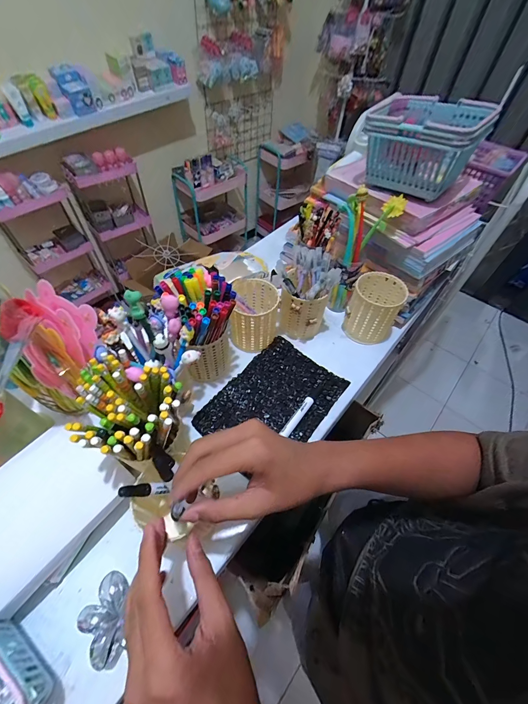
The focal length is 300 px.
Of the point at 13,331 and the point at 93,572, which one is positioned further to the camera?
the point at 93,572

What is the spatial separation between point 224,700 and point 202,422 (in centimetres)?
29.3

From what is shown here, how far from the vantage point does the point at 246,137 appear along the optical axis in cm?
189.0

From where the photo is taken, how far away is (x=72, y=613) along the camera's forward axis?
316mm

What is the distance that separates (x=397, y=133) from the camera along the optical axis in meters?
0.44

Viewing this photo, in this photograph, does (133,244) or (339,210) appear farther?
(133,244)

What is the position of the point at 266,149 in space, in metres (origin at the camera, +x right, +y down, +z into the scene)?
(0.015, -1.225, 1.854)

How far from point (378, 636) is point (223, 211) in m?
2.11

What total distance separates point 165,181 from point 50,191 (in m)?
0.60

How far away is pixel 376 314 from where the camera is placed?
1.631ft

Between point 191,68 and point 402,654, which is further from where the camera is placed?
point 191,68

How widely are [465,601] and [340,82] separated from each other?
7.061ft

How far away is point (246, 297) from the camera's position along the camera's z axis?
53.9cm

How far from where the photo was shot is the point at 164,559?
34.7cm

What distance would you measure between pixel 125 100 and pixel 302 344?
1.45 metres

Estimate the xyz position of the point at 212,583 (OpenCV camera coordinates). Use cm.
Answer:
(-4.4, 19.9, 24.8)

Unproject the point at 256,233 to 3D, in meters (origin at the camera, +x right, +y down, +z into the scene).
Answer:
(-0.066, -0.961, 2.456)

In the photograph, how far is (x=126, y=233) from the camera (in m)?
1.63

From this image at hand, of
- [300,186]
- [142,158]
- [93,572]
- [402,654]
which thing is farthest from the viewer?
[300,186]

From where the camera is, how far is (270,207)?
2261 millimetres

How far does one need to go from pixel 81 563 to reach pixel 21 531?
83 mm

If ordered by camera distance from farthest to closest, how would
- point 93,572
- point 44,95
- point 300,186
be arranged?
point 300,186 → point 44,95 → point 93,572

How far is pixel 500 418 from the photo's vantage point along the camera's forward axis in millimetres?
1767
